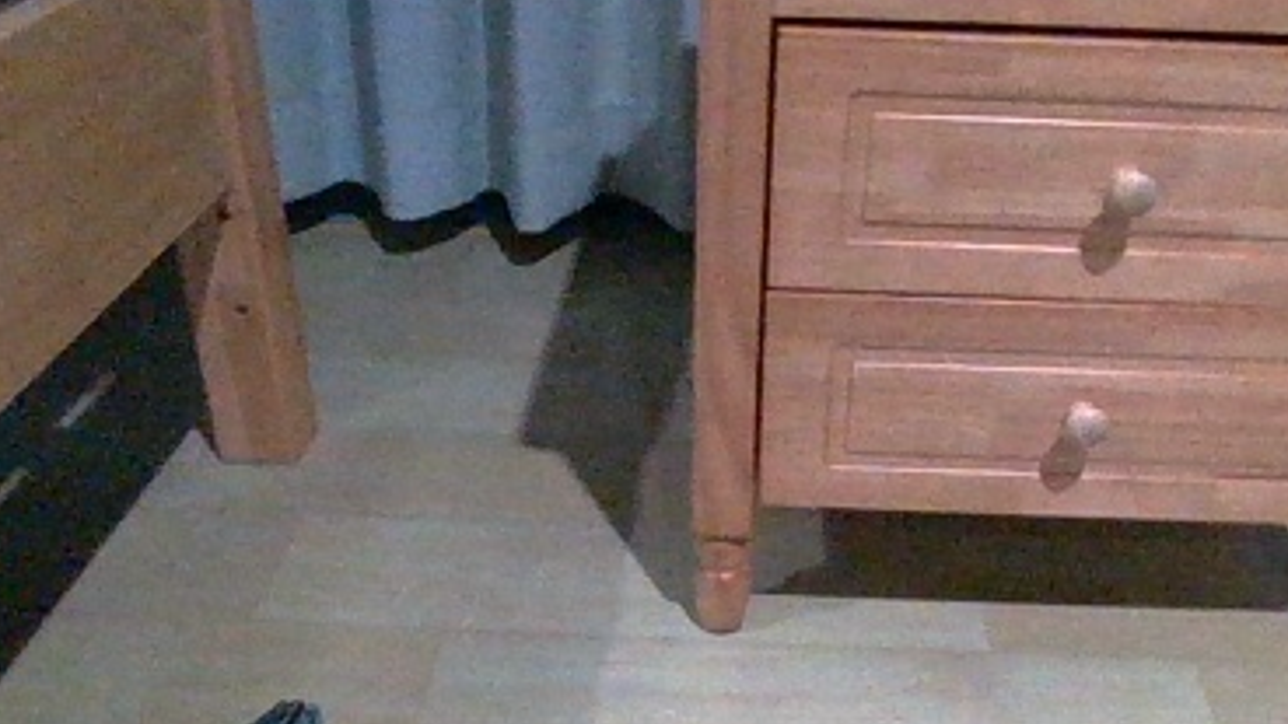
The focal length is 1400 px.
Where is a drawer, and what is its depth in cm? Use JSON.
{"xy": [946, 162], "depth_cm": 71.1}
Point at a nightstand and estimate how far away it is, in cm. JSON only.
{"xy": [1142, 92], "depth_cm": 69.2}
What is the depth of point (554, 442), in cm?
109.0
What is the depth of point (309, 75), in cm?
117.8
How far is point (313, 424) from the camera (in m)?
1.070
